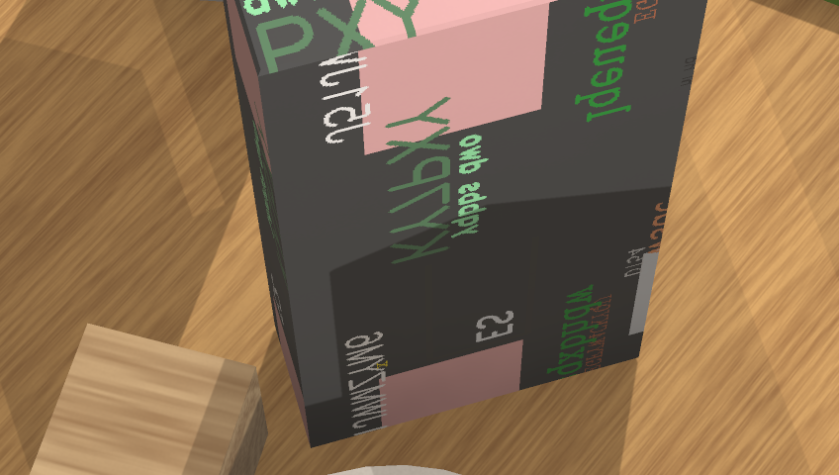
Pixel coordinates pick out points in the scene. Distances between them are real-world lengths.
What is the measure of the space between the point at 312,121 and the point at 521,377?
159 millimetres

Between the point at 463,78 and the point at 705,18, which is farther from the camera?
the point at 705,18

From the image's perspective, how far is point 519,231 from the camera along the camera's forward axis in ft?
1.600

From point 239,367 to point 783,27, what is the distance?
19.2cm

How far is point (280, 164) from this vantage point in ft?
1.416

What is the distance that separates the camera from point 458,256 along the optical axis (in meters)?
0.490

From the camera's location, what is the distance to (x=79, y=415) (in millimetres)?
522

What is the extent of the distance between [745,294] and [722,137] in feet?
0.155

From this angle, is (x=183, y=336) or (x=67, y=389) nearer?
(x=67, y=389)

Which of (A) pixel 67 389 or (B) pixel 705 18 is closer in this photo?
(A) pixel 67 389

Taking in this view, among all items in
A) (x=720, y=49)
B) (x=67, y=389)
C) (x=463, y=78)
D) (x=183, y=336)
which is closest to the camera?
(x=463, y=78)

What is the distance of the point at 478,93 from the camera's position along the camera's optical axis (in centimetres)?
43.0

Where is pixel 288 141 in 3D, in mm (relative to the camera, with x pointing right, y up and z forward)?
(-25, 18, 424)

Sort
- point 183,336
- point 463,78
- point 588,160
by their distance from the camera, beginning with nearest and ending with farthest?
1. point 463,78
2. point 588,160
3. point 183,336

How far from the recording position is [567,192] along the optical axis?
47.8 centimetres

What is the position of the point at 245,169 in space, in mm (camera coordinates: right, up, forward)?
(-47, 18, 600)

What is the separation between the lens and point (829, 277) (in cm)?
58.3

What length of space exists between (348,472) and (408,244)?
0.070m

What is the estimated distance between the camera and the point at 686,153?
0.601m

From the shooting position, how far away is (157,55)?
61.6cm

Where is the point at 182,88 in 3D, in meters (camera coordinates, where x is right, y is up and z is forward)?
(-0.065, 0.041, 0.611)

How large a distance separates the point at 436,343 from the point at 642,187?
2.79 inches

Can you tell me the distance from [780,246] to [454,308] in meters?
0.115
